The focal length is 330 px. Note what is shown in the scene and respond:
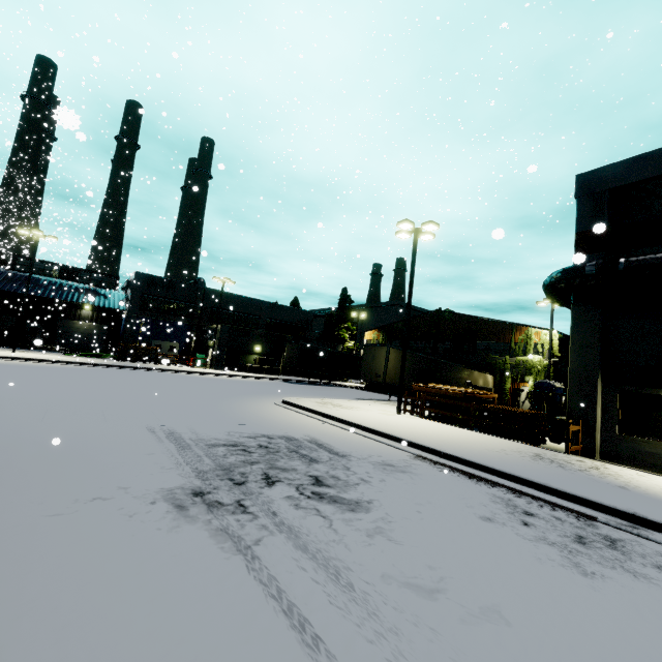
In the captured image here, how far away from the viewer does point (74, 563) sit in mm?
3420

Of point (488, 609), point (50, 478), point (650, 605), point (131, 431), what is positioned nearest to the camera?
point (488, 609)

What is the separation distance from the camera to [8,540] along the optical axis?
3666 millimetres

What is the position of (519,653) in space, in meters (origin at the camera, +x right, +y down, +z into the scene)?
(1.68, 2.87, 2.95)

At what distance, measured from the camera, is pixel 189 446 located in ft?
26.2

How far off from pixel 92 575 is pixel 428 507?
504 cm

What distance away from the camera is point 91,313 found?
136 feet

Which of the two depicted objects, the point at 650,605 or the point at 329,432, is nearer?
the point at 650,605

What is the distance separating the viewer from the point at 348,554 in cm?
419

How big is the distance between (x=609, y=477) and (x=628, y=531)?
11.8 feet

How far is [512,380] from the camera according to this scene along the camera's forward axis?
31.0 m

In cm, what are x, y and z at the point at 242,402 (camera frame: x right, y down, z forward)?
(-430, 350, 1611)

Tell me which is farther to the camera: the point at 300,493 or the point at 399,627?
the point at 300,493

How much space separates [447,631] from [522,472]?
640cm

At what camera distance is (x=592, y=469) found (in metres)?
9.60

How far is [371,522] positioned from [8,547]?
4.43 m

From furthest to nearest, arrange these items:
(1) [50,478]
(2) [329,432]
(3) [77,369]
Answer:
(3) [77,369] > (2) [329,432] > (1) [50,478]

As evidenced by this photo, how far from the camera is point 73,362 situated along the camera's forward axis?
2480 cm

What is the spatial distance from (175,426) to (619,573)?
10016 mm

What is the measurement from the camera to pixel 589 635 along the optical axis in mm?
3279

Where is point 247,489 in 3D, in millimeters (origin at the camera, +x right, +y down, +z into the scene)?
(-1465, 2794, 5824)

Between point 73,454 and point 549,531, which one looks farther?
point 73,454

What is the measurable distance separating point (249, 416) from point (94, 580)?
968cm
